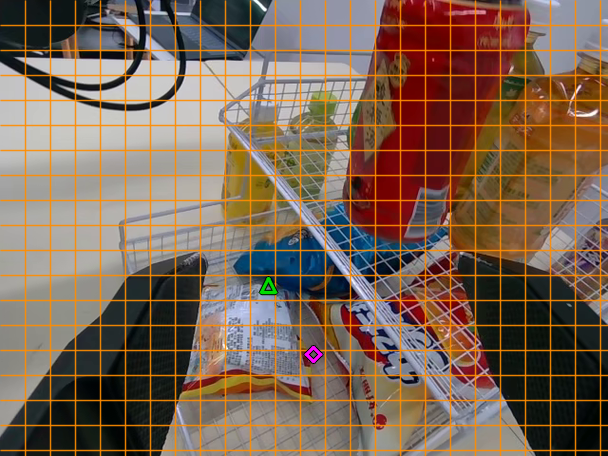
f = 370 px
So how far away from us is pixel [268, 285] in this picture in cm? Approximately 37.2 cm
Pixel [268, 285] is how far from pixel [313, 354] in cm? Approximately 8.1 cm
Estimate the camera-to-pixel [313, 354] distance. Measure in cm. Approximately 33.9 cm
